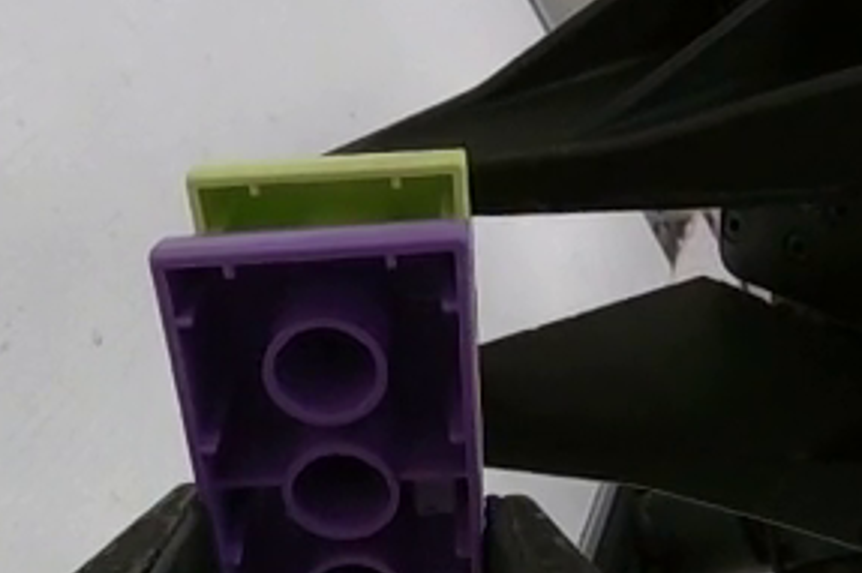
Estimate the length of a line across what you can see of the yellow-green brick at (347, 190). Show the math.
Real size ~ 3.1 cm
Edges: (191, 198), (466, 184)
Size in pixels = sqrt((466 - 191)**2 + (198 - 184)**2) = 275 px
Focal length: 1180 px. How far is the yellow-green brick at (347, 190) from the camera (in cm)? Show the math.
Depth = focal length * real size / size in pixels = 1180 * 3.1 / 275 = 13.3 cm
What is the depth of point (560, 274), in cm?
64.3
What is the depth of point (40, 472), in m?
0.337
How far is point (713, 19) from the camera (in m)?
0.180
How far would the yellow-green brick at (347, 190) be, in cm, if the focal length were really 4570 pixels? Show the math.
Depth = focal length * real size / size in pixels = 4570 * 3.1 / 275 = 51.5 cm
